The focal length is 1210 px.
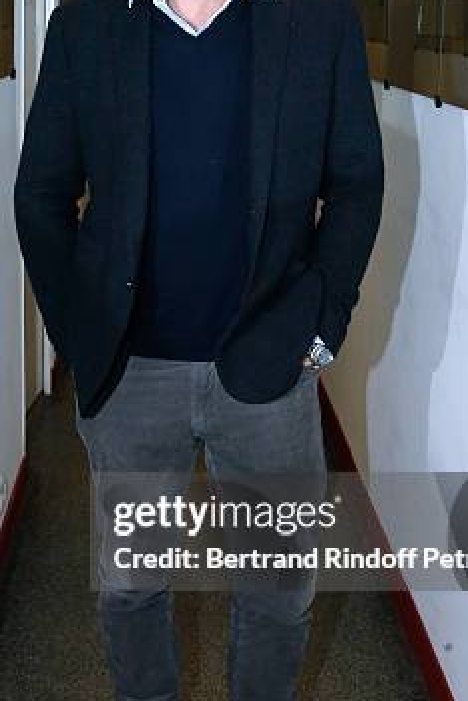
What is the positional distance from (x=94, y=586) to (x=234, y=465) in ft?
4.83

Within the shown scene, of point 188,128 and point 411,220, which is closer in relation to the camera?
point 188,128

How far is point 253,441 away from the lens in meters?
2.13

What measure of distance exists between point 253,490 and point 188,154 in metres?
0.62

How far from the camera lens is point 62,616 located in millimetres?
3329

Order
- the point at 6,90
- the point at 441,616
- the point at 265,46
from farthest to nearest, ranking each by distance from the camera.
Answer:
the point at 6,90 > the point at 441,616 > the point at 265,46

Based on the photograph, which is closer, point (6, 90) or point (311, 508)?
point (311, 508)

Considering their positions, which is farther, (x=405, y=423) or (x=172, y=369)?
(x=405, y=423)

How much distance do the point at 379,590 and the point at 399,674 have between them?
1.61ft

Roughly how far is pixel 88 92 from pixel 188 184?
227 mm

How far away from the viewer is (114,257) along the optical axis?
2028 millimetres

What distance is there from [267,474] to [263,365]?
0.23 m

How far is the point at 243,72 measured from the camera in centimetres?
201

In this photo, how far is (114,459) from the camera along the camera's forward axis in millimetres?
2178

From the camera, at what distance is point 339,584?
3.59m

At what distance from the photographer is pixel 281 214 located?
203 centimetres

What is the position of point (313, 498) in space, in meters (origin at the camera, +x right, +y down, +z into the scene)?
(0.15, 0.27, 2.23)

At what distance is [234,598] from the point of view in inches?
91.2

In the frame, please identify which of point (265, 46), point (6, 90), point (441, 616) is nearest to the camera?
point (265, 46)

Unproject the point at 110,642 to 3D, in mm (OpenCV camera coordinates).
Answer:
(-237, 559, 2329)

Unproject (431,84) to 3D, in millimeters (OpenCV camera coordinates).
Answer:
(504, -680, 3118)

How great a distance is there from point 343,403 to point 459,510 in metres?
2.03

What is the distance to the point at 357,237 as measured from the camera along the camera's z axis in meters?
2.12
